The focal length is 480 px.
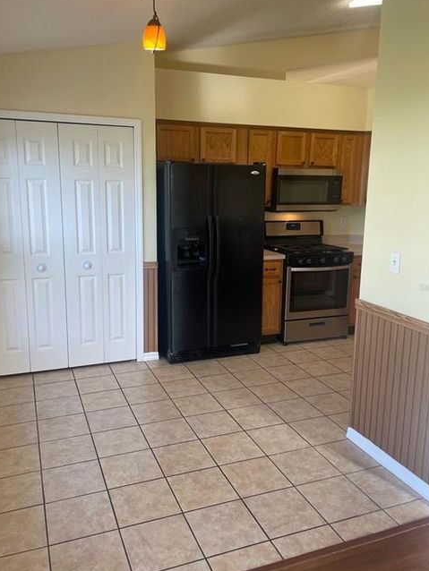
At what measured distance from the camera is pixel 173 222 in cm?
406

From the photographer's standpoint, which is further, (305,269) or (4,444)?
(305,269)

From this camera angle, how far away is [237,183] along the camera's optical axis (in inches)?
166

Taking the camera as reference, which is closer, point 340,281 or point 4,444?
point 4,444

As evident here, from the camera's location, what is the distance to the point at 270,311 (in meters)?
4.81

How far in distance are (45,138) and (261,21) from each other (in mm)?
1847

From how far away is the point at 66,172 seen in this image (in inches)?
150

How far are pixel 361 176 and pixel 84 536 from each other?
4.43 metres

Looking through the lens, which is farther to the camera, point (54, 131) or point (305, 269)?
point (305, 269)

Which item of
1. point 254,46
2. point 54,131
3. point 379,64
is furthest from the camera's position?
point 254,46

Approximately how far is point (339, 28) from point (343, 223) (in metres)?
2.23

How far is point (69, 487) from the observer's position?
255 centimetres

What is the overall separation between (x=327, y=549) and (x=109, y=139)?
127 inches

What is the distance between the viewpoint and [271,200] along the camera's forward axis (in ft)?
16.6

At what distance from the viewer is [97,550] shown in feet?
6.93

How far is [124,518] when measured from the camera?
2317mm

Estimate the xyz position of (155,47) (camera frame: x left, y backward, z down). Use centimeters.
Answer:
(31, -256, -125)

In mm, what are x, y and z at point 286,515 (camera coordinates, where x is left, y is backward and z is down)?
(-348, -2348, 1119)

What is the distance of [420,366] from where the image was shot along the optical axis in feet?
8.08

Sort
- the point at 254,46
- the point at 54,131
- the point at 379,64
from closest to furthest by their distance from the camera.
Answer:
the point at 379,64, the point at 54,131, the point at 254,46

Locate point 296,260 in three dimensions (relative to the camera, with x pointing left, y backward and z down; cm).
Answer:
(-79, -473, -24)

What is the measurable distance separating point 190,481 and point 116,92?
2.95 meters

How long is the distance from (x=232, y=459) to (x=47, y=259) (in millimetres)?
2166
